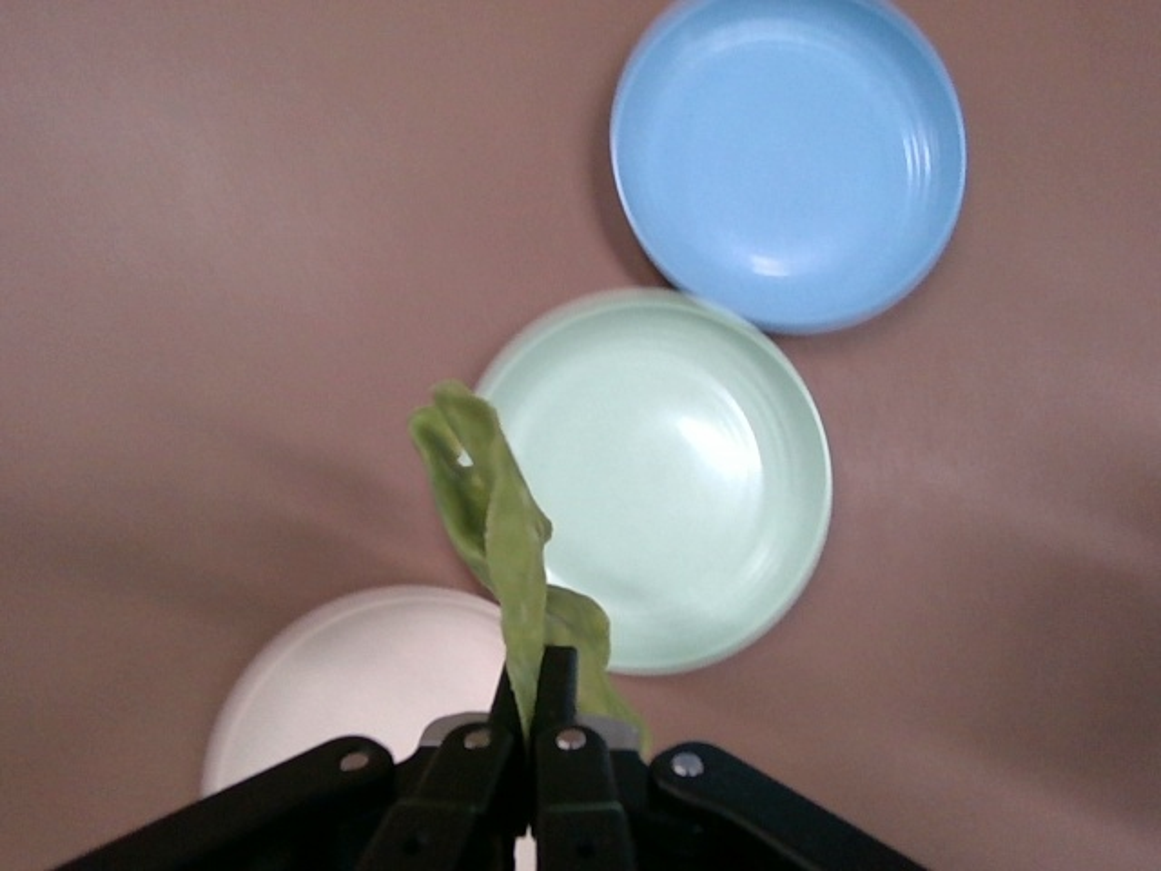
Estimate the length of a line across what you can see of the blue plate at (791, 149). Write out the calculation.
Real size ≈ 19.3 cm
Edges: (614, 166), (964, 166)
Size in pixels = 964 - 614 = 350 px
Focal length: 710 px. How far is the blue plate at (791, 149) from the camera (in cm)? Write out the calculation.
Depth = focal length · real size / size in pixels = 710 · 19.3 / 350 = 39.2 cm
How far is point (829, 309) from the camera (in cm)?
38.3
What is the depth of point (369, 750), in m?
0.112
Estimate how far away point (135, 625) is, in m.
0.374
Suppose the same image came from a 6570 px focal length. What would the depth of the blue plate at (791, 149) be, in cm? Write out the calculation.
Depth = focal length · real size / size in pixels = 6570 · 19.3 / 350 = 362.3 cm
